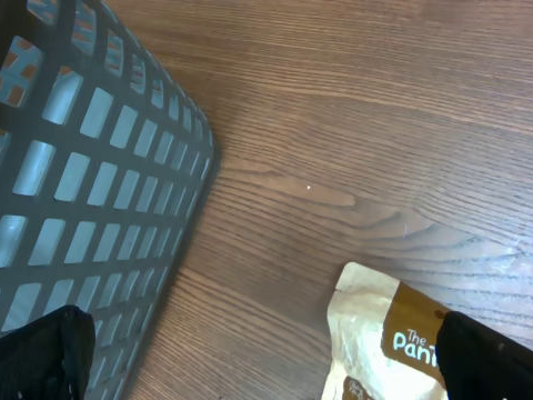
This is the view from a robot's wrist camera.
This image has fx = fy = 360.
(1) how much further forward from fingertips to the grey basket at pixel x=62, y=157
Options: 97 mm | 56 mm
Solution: 97 mm
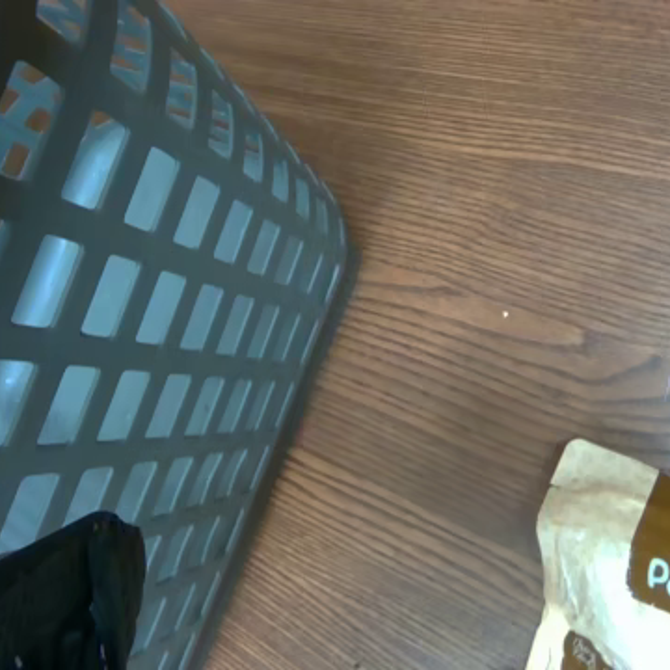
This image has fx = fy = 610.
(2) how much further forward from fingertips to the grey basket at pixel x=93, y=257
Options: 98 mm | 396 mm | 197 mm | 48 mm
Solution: 98 mm
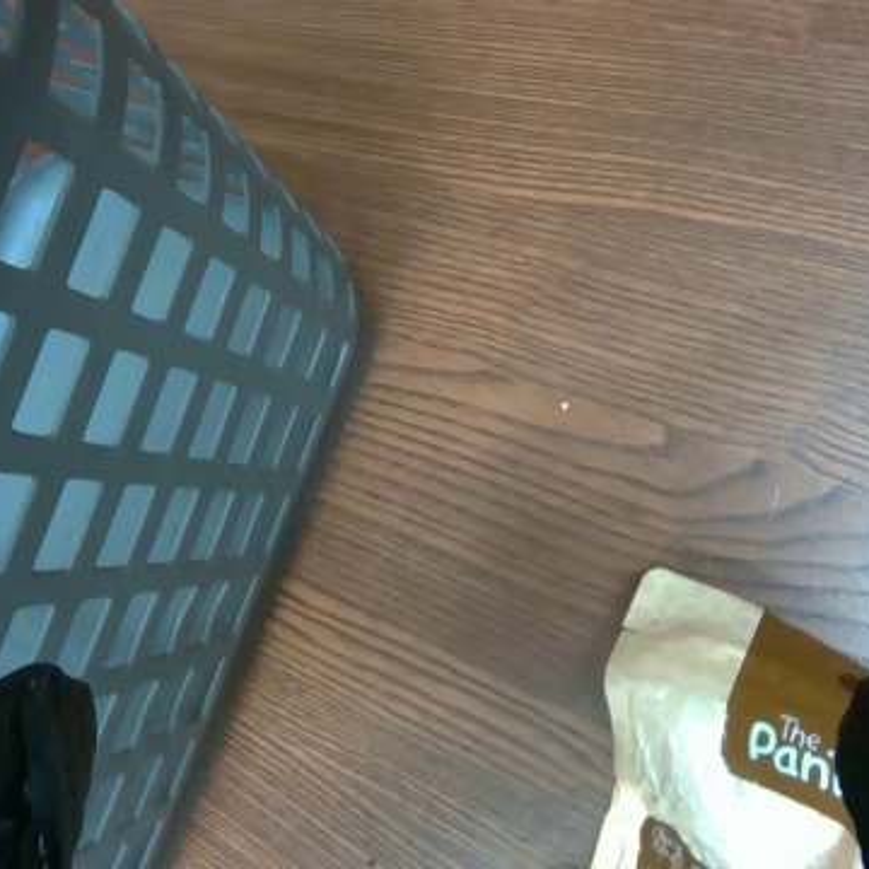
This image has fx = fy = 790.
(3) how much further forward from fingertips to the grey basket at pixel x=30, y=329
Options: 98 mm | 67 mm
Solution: 98 mm
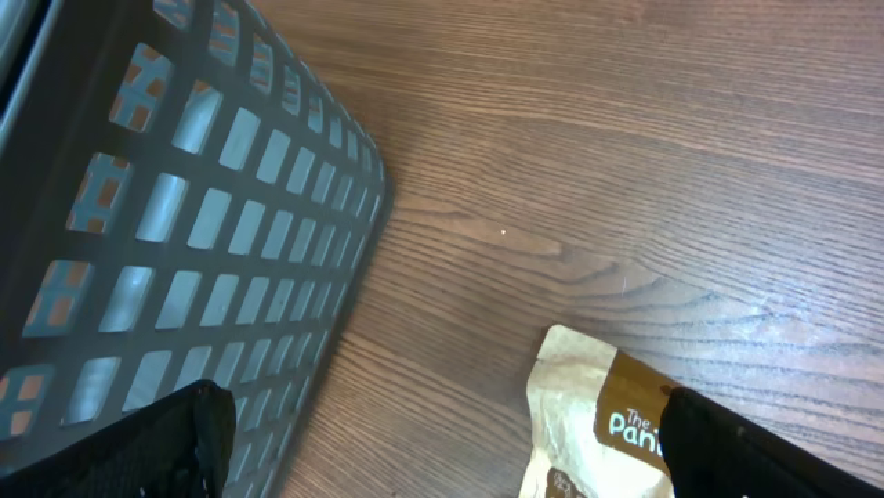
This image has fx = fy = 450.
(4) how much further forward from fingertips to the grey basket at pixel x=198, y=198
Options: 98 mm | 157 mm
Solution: 98 mm
